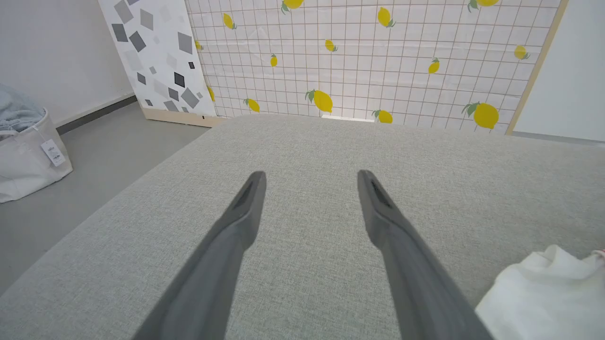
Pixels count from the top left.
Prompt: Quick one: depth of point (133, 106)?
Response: Approximately 167.0 centimeters.

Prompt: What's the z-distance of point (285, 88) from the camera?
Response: Approximately 100.1 centimeters.

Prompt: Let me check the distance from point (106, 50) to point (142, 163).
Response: Approximately 101.8 centimeters.

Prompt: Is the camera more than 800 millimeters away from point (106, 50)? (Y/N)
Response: Y.

